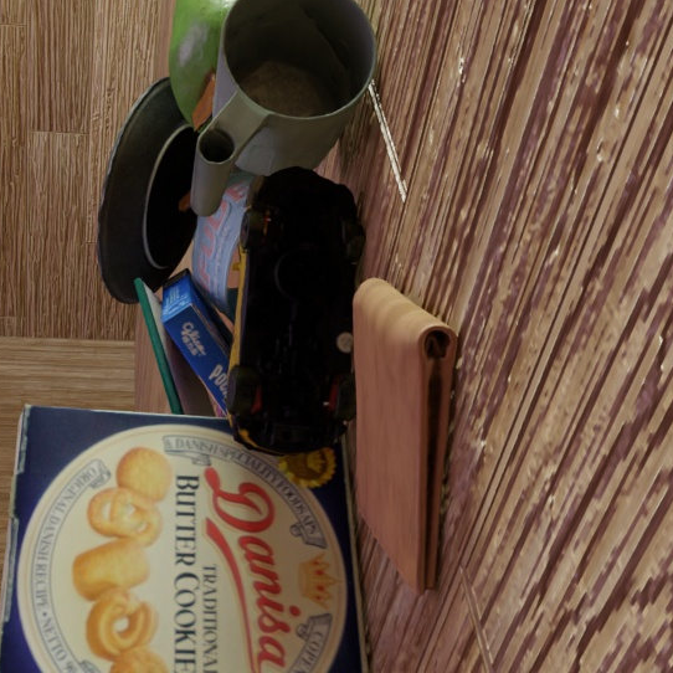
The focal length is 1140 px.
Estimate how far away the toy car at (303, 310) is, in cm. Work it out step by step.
Edges: (303, 168), (287, 455)
Actual size ≈ 15.5 cm
Apparent size = √((303 - 287)² + (455 - 168)²) = 287 px
Distance = focal length × actual size / apparent size = 1140 × 15.5 / 287 = 61.6 cm
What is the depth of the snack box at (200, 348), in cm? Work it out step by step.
Edges: (184, 270), (221, 410)
Actual size ≈ 10.4 cm
Apparent size = √((221 - 184)² + (410 - 270)²) = 145 px
Distance = focal length × actual size / apparent size = 1140 × 10.4 / 145 = 81.8 cm
